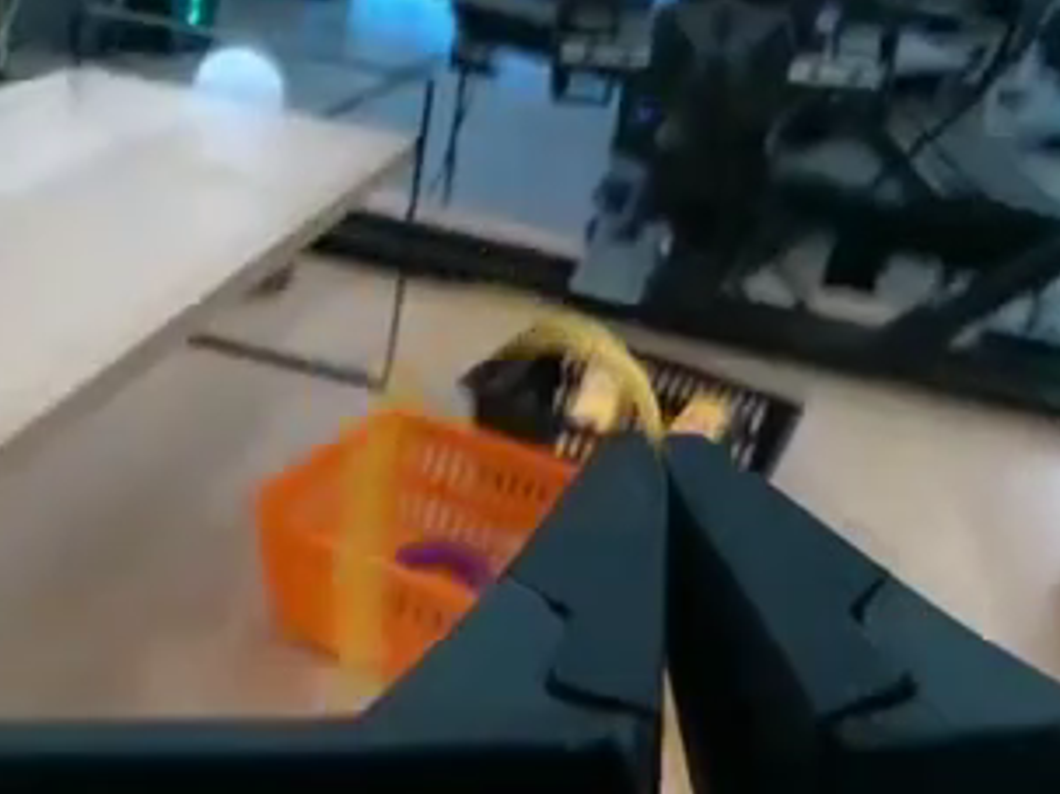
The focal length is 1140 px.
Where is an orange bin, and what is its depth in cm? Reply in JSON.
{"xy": [477, 487], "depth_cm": 51.2}
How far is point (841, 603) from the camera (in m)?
0.071
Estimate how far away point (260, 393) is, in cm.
63.1
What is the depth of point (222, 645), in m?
0.439
